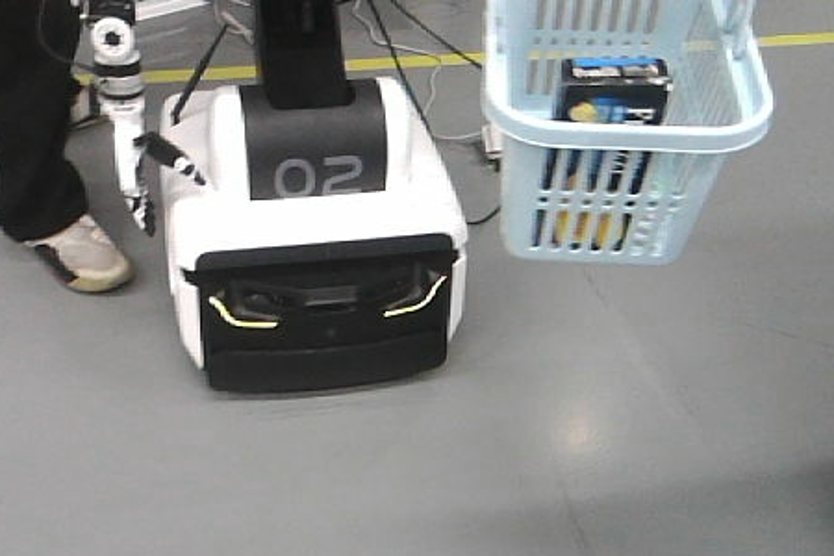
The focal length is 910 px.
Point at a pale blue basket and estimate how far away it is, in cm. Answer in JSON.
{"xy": [581, 217], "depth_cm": 82.7}
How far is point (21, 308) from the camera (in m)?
1.632
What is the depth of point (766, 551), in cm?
132.3
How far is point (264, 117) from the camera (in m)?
1.312
